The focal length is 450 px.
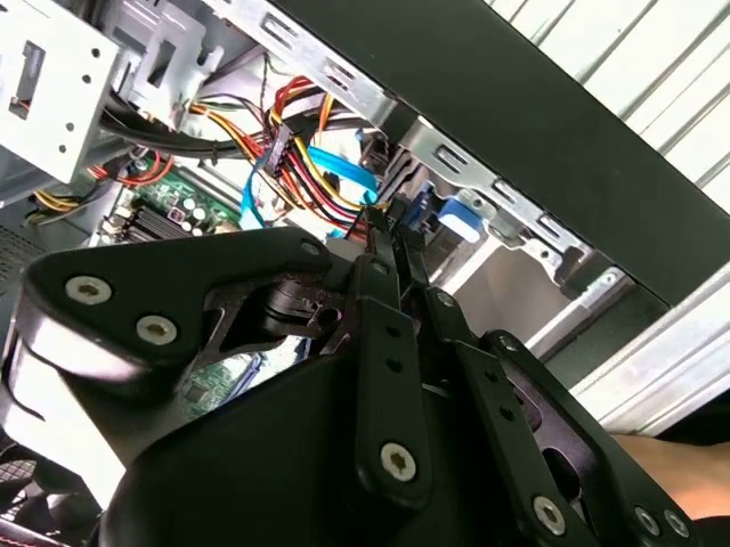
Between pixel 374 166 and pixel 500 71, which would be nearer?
pixel 500 71

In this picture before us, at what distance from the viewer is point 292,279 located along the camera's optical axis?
0.341 ft

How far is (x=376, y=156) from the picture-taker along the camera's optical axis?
290 mm

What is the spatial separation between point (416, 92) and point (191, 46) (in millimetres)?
166

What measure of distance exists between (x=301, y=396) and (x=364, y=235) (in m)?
0.087

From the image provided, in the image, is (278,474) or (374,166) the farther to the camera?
(374,166)

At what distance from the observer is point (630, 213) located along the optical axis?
158mm

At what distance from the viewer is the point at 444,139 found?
0.510ft

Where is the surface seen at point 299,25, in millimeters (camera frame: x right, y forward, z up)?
(-20, 142, 78)

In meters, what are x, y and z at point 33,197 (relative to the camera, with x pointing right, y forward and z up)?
(-0.261, 0.353, 0.058)

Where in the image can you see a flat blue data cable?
(343, 171)

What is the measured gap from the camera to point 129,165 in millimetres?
322

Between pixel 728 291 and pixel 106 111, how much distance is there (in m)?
0.450

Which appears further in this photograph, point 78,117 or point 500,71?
point 78,117

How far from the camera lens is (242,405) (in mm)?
69

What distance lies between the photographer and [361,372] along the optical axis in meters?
0.078

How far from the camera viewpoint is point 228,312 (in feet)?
0.310

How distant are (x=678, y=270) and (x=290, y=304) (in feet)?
0.480
